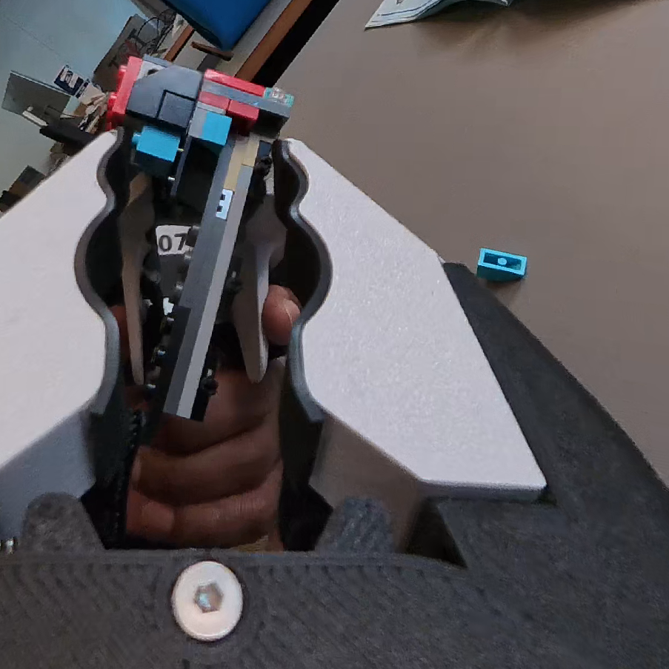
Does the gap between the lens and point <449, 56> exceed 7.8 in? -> Yep
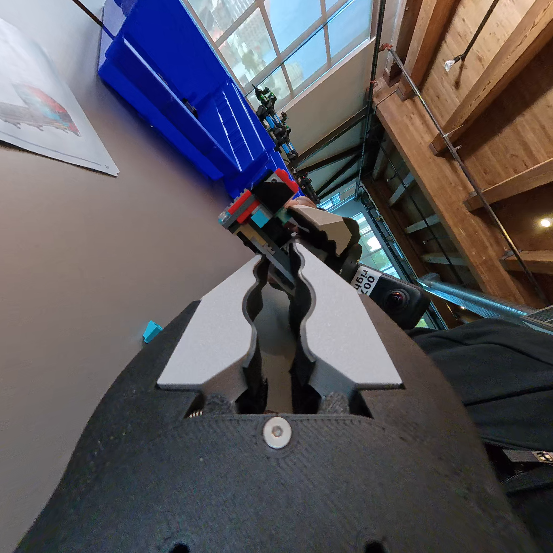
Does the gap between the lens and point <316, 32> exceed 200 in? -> Nope
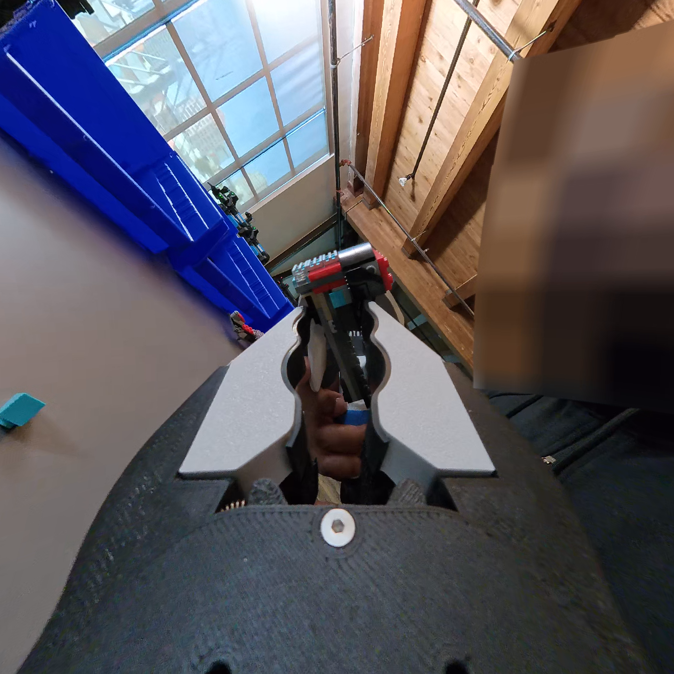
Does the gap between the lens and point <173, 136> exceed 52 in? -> Yep
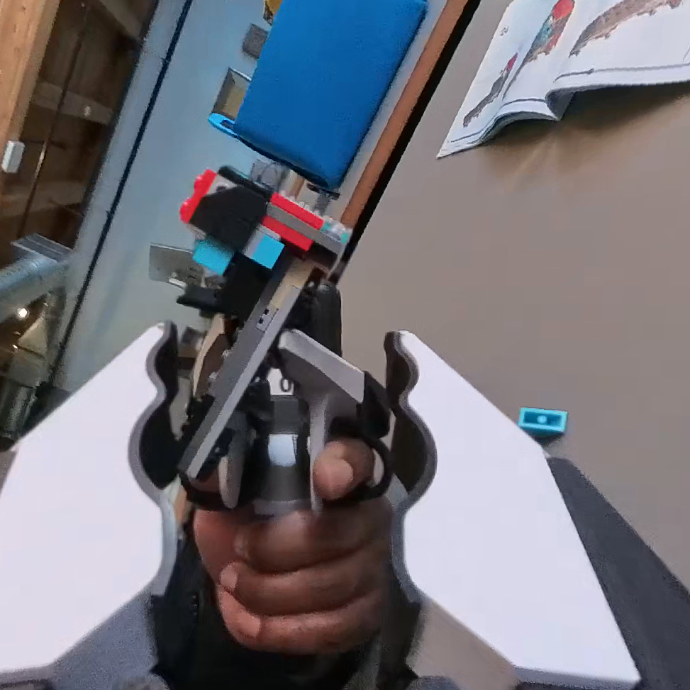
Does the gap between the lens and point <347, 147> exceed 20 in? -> Yep
